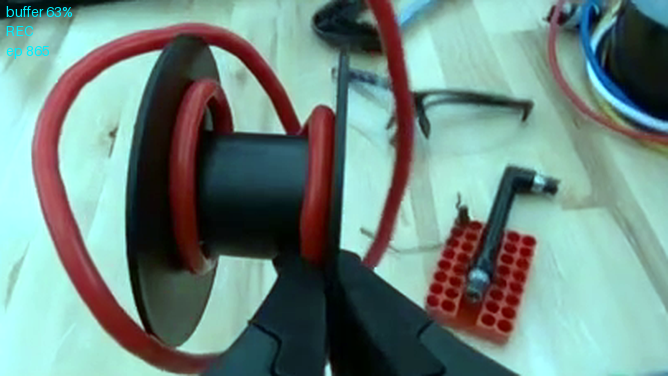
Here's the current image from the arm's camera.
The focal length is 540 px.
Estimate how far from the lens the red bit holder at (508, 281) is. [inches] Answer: 11.7
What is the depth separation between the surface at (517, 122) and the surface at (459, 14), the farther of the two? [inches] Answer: 3.5
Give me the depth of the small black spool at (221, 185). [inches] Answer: 4.6
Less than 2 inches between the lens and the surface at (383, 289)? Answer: No.
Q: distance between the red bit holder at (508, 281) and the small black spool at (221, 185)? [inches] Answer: 8.7
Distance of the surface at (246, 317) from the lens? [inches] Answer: 12.1
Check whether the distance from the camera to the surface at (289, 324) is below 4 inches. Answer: Yes.
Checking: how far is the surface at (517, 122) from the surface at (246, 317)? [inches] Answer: 9.1
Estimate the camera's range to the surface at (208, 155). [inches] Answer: 4.7
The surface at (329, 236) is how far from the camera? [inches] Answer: 4.1
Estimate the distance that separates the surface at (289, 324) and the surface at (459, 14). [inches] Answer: 17.9
